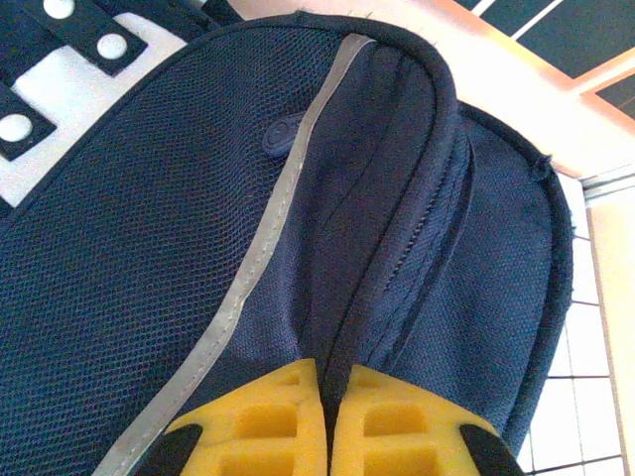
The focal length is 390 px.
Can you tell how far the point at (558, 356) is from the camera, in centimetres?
50
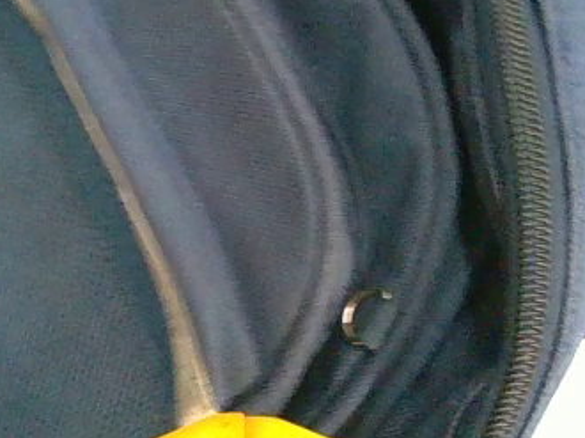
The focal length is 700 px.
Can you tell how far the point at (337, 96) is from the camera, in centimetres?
15
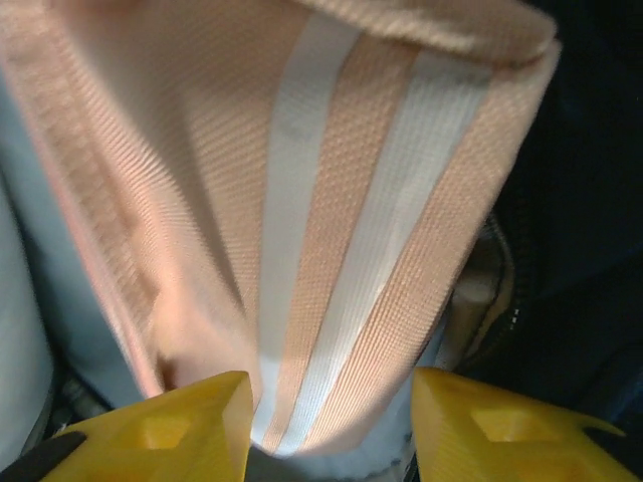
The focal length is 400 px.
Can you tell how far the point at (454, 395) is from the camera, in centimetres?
8
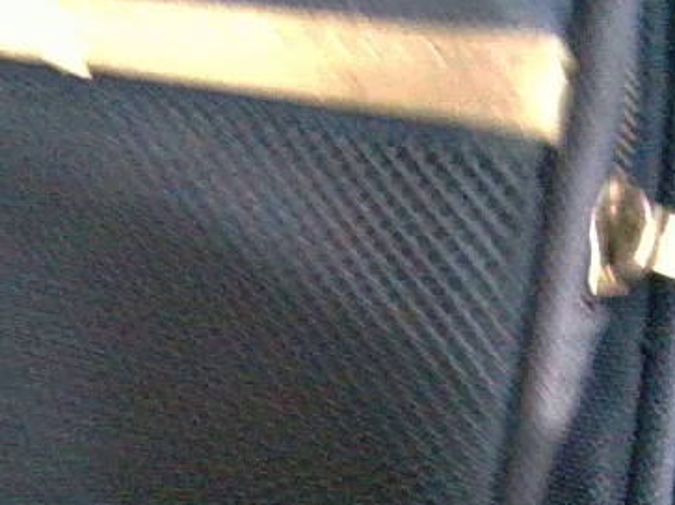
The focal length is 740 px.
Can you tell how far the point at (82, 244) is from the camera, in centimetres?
9
